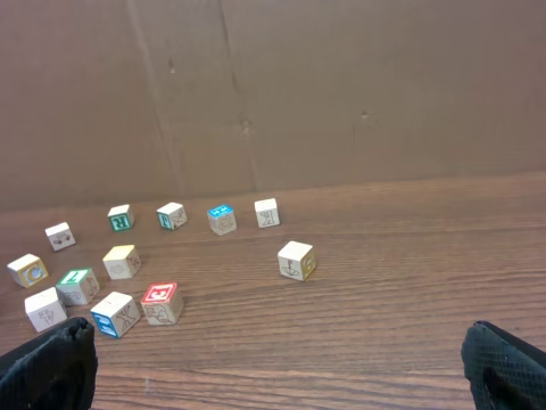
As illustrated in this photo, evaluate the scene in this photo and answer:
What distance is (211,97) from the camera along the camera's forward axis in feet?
1.98

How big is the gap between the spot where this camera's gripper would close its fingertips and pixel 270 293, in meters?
0.31

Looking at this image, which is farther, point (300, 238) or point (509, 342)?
point (300, 238)

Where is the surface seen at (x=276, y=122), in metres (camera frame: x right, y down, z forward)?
(0.007, -0.135, 0.602)

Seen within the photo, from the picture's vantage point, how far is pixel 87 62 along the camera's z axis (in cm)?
61.9

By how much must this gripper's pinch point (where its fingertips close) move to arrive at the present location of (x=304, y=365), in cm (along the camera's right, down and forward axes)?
(2.3, 9.9, 21.2)

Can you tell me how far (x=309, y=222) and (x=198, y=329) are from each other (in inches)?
8.85

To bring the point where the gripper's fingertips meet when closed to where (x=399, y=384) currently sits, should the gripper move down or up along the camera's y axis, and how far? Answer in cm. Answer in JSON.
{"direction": "down", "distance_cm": 10.1}

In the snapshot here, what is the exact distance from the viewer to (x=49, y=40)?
0.62 metres

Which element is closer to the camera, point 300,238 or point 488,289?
point 488,289

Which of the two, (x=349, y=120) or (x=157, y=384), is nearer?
(x=157, y=384)

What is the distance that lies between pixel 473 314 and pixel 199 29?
52.4 cm

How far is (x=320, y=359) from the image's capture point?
309 mm

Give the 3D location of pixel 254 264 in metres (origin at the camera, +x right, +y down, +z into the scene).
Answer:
(-0.022, 0.073, 0.452)

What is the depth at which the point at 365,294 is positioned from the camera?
37.2 centimetres

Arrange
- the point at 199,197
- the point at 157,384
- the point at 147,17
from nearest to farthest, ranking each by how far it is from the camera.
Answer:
1. the point at 157,384
2. the point at 147,17
3. the point at 199,197

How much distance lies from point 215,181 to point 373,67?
0.33 metres

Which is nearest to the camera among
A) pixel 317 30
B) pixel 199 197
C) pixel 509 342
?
pixel 509 342

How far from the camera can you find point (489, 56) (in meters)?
0.51

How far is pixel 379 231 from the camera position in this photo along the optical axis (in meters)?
0.47

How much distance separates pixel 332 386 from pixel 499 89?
48.3 centimetres

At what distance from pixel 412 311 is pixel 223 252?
0.25 meters

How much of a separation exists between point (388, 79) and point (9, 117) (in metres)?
0.68

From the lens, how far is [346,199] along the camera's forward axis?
1.873 feet

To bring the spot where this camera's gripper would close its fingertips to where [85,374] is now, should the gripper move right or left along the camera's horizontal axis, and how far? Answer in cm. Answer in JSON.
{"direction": "left", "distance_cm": 5.0}

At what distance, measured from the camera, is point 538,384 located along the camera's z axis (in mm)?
67

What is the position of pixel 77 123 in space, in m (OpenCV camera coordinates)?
(-0.350, -0.147, 0.674)
